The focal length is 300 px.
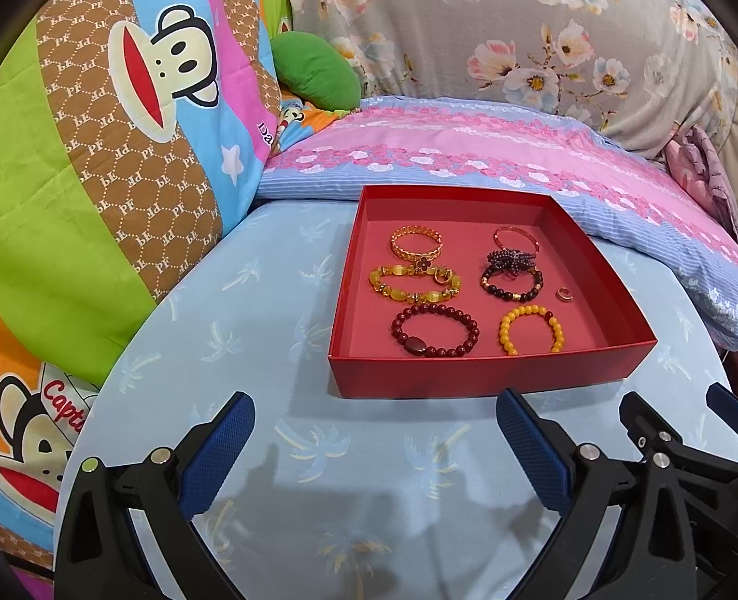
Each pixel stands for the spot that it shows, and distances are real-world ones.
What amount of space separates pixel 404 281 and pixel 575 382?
0.176 metres

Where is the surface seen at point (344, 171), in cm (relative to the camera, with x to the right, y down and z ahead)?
(-3.6, -18.7, 40.5)

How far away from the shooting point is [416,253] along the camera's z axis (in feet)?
0.961

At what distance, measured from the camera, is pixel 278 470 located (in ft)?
0.526

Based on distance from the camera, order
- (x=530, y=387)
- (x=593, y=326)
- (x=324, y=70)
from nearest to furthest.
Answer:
(x=530, y=387)
(x=593, y=326)
(x=324, y=70)

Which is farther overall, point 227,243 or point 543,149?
point 543,149

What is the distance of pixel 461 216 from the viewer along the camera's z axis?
34.6 cm

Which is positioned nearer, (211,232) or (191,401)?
(191,401)

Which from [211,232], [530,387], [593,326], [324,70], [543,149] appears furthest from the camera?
[324,70]

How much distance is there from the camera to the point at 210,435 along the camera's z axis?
2.78 inches

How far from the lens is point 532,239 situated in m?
0.317

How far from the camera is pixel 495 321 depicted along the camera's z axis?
0.236 m

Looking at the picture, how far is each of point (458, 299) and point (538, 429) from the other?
0.192 m

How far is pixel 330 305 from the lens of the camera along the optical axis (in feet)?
0.862

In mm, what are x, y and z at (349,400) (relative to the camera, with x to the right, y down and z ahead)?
(-13, 69, 196)

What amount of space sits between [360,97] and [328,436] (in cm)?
95.8

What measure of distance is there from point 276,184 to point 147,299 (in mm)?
259

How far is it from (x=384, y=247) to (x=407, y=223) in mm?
57

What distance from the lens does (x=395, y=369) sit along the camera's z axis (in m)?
0.164

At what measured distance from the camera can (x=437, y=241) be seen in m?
0.322

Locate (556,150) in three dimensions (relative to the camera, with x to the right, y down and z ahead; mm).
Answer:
(441, -355, 535)

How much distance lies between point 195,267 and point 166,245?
0.051 m

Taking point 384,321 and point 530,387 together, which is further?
point 384,321
